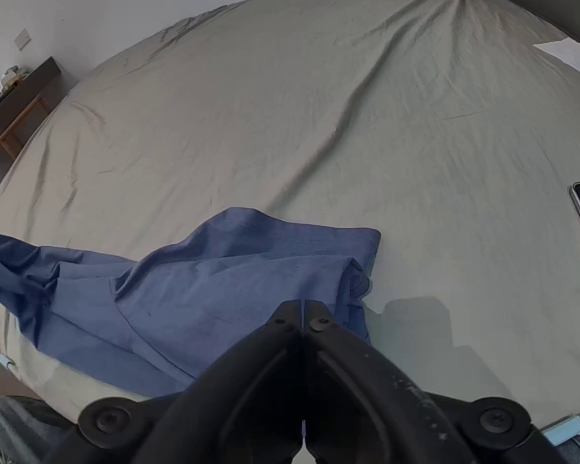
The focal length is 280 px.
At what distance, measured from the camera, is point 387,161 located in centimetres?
27.7

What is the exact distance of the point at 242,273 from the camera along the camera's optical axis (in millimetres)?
217

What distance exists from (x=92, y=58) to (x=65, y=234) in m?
1.522

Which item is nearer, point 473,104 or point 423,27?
point 473,104

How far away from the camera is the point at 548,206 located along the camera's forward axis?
0.192 m

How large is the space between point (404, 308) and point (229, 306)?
5.25 inches

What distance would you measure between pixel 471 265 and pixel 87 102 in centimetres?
116.7

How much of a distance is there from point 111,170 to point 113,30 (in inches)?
51.90

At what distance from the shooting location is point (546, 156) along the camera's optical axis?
21.3 centimetres

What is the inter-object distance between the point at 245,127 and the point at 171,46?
772 mm

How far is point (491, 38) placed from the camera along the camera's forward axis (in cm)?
34.9

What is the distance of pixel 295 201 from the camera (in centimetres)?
28.4

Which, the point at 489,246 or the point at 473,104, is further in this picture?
the point at 473,104

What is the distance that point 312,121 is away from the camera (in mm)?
344

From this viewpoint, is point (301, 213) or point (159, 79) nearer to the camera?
point (301, 213)

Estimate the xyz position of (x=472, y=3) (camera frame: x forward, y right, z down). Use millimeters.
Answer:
(454, 489, -588)

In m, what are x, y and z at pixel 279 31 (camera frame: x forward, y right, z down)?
(0.581, -0.033, -0.505)

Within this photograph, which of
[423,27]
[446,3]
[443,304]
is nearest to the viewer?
[443,304]

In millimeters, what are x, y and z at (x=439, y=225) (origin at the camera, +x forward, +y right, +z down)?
(225, 132, -2)

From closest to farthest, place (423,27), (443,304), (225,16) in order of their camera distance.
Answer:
(443,304) < (423,27) < (225,16)

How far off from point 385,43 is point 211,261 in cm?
47.6

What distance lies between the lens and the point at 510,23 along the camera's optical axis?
367 mm

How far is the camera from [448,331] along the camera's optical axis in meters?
0.182
